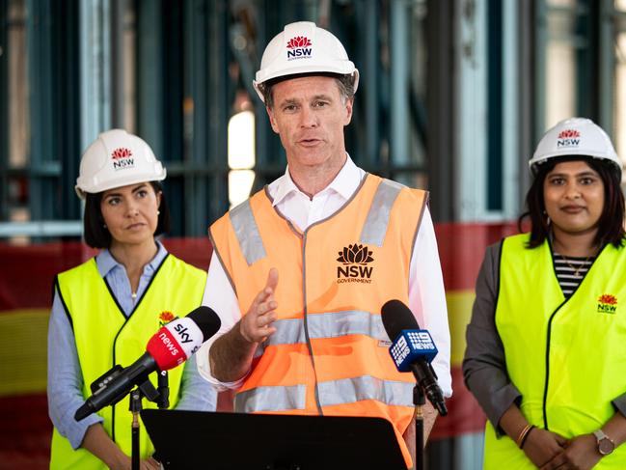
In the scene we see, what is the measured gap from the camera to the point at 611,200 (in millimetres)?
6009

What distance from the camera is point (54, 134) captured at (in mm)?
14554

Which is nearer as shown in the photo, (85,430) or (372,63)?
(85,430)

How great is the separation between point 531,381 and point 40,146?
9127mm

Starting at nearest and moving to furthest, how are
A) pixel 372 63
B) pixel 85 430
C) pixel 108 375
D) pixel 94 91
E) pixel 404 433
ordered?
1. pixel 108 375
2. pixel 404 433
3. pixel 85 430
4. pixel 94 91
5. pixel 372 63

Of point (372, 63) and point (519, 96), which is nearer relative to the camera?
point (519, 96)

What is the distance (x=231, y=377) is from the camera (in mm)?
4514

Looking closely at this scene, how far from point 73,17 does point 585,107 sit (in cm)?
910

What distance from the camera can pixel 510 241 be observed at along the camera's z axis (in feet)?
20.9

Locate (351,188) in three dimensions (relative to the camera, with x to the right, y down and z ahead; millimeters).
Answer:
(106, -128, 4676)

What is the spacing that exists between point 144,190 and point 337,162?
1.48 metres

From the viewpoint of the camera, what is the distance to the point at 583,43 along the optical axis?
58.4ft

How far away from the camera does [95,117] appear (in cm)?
911

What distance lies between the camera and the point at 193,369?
5.75 meters

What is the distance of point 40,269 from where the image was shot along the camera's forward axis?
25.1ft

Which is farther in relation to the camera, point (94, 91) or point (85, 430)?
point (94, 91)

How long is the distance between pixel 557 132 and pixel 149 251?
155 cm

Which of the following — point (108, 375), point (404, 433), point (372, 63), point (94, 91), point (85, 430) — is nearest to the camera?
point (108, 375)

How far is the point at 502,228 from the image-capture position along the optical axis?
996 centimetres

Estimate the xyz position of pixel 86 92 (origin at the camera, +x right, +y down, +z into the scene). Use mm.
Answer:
(-1221, -769, 9132)

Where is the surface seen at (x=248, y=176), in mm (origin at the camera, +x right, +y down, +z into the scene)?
(-635, -579, 16670)

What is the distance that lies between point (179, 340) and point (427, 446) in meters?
6.63

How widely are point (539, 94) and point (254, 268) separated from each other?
771cm
